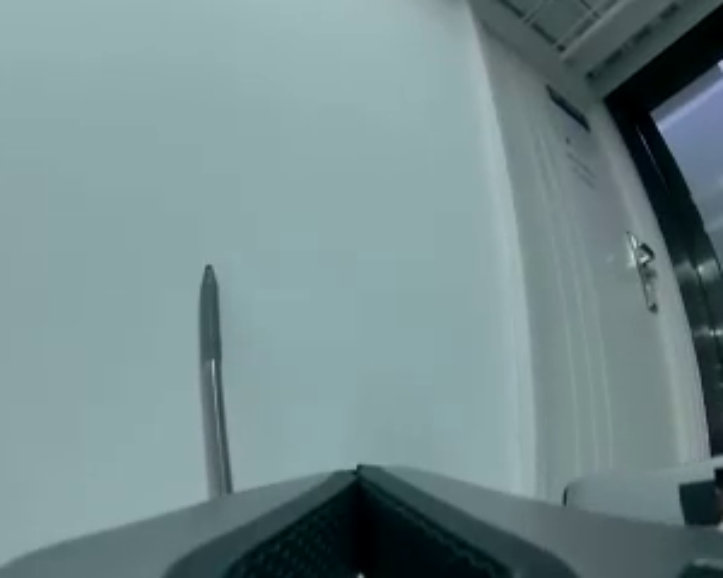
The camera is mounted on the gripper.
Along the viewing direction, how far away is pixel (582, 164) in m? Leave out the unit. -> 1.326
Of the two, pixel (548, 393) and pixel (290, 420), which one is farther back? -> pixel (548, 393)
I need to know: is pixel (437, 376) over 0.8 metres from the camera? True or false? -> False
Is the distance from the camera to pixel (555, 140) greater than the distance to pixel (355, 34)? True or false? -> True
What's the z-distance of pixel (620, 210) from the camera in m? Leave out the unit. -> 1.382
